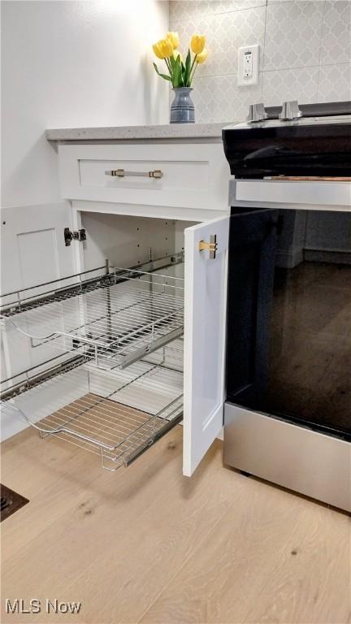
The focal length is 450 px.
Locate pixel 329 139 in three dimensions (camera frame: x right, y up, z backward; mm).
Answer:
(313, 350, -908)

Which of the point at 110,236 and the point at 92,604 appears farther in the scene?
the point at 110,236

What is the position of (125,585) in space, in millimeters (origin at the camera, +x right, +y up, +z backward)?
(-108, -588, -962)

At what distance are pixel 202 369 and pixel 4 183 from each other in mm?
804

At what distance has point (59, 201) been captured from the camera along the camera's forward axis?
149 cm

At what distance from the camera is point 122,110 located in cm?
174

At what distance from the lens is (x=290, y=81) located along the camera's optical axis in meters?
1.61

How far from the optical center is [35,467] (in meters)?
1.34

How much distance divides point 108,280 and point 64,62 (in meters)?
0.73

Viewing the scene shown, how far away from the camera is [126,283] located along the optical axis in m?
1.74

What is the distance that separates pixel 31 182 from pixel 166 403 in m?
0.85

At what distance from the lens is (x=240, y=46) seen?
5.53 ft

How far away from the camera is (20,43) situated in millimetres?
1280

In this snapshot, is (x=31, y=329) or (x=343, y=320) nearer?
(x=343, y=320)

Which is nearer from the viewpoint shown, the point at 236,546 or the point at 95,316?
the point at 236,546

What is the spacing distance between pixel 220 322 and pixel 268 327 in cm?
12

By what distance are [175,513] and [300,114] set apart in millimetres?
1018

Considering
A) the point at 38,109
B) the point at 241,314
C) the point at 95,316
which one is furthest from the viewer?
the point at 95,316

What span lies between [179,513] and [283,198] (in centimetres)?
83

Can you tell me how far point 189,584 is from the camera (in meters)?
0.97

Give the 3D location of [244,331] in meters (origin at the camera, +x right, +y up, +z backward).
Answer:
(0.18, -0.05, -1.15)

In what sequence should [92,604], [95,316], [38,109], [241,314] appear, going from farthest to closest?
[95,316] > [38,109] > [241,314] > [92,604]

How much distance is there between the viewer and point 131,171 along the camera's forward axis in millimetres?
1291
